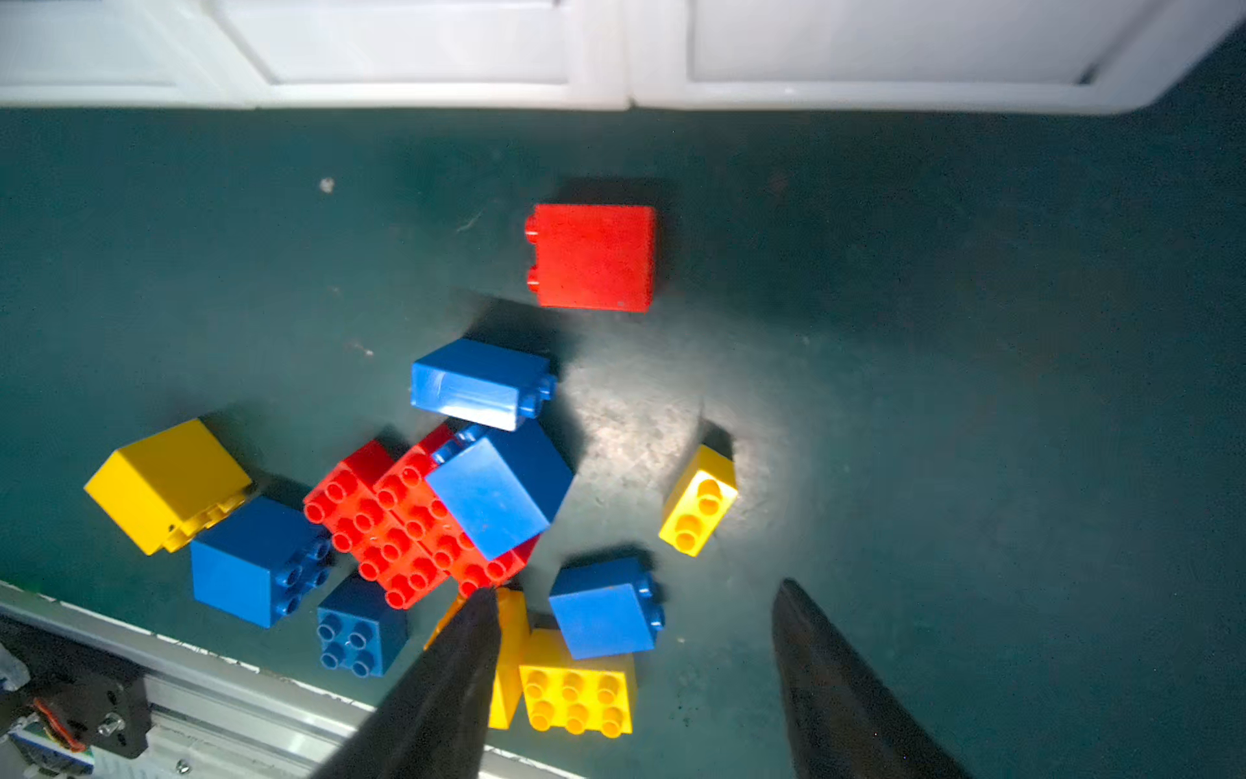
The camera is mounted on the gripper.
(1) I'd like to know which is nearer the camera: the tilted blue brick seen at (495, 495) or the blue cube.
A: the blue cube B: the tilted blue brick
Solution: B
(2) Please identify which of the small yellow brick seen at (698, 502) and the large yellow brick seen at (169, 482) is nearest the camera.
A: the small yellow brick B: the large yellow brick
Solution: A
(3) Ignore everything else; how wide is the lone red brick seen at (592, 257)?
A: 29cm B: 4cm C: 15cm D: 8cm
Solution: B
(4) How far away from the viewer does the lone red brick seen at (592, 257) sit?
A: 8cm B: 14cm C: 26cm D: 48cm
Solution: B
